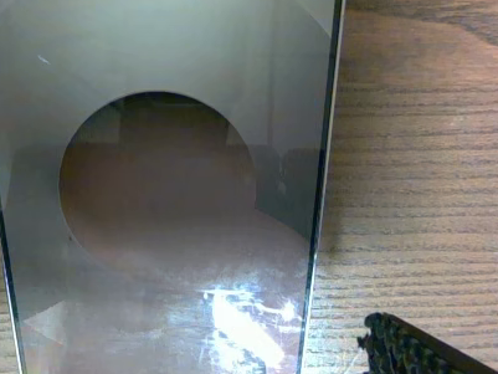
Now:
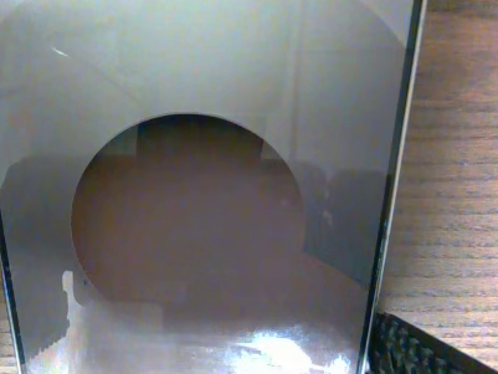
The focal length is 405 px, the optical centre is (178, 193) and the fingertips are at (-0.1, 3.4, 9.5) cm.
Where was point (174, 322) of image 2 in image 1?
[148, 273]
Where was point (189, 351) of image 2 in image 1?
[161, 298]
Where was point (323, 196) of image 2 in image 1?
[271, 166]
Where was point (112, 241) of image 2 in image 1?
[94, 203]
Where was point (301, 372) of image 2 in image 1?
[257, 314]
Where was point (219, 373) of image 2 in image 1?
[187, 318]
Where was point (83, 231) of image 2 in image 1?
[72, 196]
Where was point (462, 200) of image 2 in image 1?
[388, 168]
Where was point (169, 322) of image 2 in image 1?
[144, 273]
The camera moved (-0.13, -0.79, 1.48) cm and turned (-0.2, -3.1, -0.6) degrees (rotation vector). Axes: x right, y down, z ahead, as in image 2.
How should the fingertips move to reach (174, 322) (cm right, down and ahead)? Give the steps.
In image 1: (148, 273)
Lens distortion: small
With the camera's turn undone = (148, 273) rotated by (0.2, 3.1, 0.6) degrees = (169, 271)
Parallax in y = 271 − 322 = -51 px
Pixels from centre = 271 − 193 = 78 px
Depth = (focal length × move down − pixels from centre × move ahead) ÷ parallax = (405 × (-0.79) − 78 × 1.48) ÷ (-51) = (-319.95 − 115.44) ÷ (-51) = -435.39 ÷ (-51) = 8.5 cm
Right of the camera = (x − centre x) × depth ÷ focal length = (174 − 178) × 8.5 ÷ 405 = -0.1 cm
Down from the camera = (y − centre y) × depth ÷ focal length = (322 − 193) × 8.5 ÷ 405 = 2.7 cm
Offset = (right, down, depth) − fingertips = (-0.1, 2.7, 8.5) − (-0.1, 3.4, 9.5) = (0.0, -0.7, -1.0) cm
Between the fingers? maybe
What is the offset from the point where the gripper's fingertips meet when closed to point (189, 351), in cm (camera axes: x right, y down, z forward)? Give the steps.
In image 1: (161, 298)
Lens distortion: small
With the camera's turn undone = (161, 298) rotated by (0.2, 3.1, 0.6) degrees = (182, 296)
Parallax in y = 296 − 351 = -55 px
Pixels from centre = 296 − 193 = 103 px
Depth = (focal length × move down − pixels from centre × move ahead) ÷ parallax = (405 × (-0.79) − 103 × 1.48) ÷ (-55) = (-319.95 − 152.44) ÷ (-55) = -472.39 ÷ (-55) = 8.6 cm
Right of the camera = (x − centre x) × depth ÷ focal length = (189 − 178) × 8.6 ÷ 405 = 0.2 cm
Down from the camera = (y − centre y) × depth ÷ focal length = (351 − 193) × 8.6 ÷ 405 = 3.4 cm
Offset = (right, down, depth) − fingertips = (0.2, 3.4, 8.6) − (-0.1, 3.4, 9.5) = (0.3, 0.0, -0.9) cm
Between the fingers? yes
